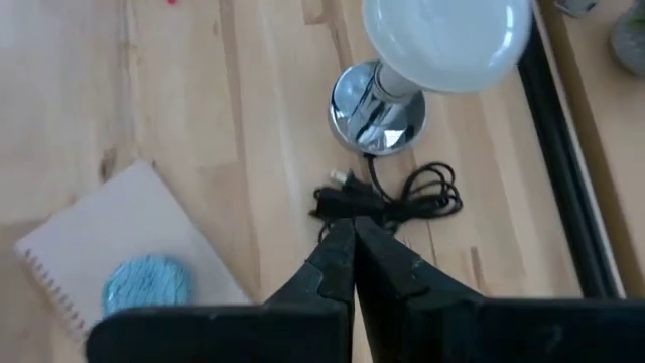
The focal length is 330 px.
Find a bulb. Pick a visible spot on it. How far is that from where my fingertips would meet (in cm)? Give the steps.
Where the fingertips would meet: pixel (351, 235), depth: about 10.9 cm
Bulb: pixel (448, 41), depth: about 16.7 cm
Ahead = object depth - fingertip depth = 16.7 - 10.9 = 5.8 cm
Right of the fingertips: about 5.5 cm
Down from the fingertips: about -8.8 cm
Straight-line distance = sqrt(ahead^2 + right^2 + down^2) = sqrt(5.8^2 + 5.5^2 + (-8.8)^2) = 11.9 cm
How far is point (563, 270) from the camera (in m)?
0.319
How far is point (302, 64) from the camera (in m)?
0.338
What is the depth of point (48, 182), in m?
0.297
